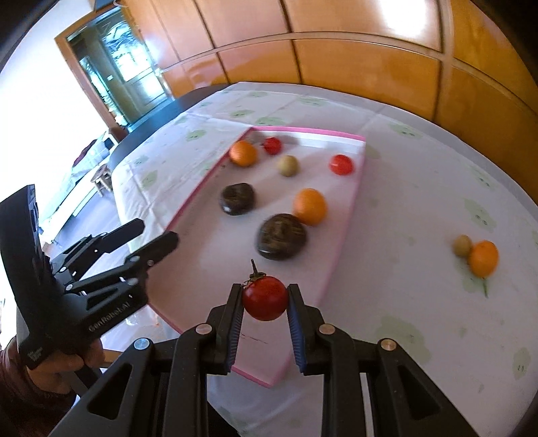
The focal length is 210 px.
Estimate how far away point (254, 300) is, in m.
0.10
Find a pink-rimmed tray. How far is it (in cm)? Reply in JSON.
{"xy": [193, 281], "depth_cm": 21.3}
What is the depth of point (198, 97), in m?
0.63
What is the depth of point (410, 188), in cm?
21.0
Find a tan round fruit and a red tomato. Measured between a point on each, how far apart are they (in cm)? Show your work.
Tan round fruit: at (288, 164), depth: about 24.4 cm
Red tomato: at (340, 164), depth: about 22.5 cm
Difference across the image: about 6.1 cm
Depth difference = 24.4 - 22.5 = 1.9 cm
Straight-line distance = sqrt(difference across the image^2 + depth difference^2) = sqrt(6.1^2 + 1.9^2) = 6.4 cm
